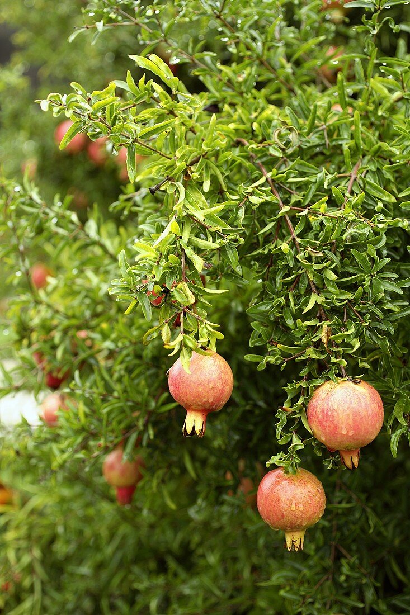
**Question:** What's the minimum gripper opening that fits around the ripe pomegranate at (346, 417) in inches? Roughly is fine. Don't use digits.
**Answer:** Three inches.

